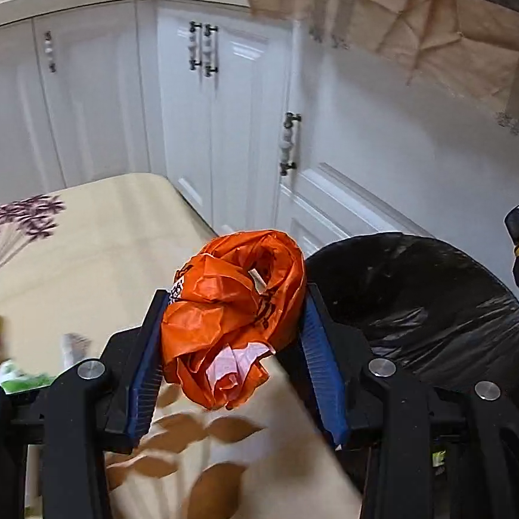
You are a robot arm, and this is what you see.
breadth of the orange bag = 3.9 centimetres
